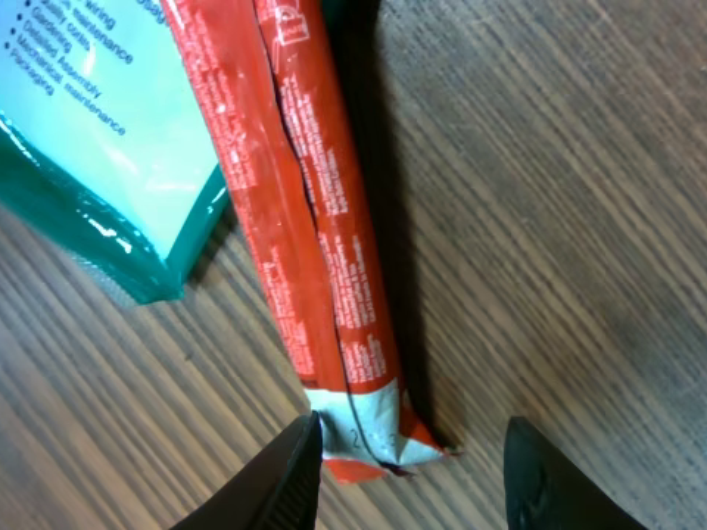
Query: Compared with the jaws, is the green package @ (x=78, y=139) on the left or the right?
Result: Left.
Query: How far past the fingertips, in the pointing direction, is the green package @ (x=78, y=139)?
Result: About 34 mm.
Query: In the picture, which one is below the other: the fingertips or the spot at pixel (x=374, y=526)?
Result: The spot at pixel (x=374, y=526).
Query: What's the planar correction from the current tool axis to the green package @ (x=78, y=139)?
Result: 74 mm left; 53 mm up.
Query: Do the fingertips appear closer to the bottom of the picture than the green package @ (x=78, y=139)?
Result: Yes.
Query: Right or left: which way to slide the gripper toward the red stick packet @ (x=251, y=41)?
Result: Left.
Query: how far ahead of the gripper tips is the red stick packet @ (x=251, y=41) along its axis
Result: About 18 mm.
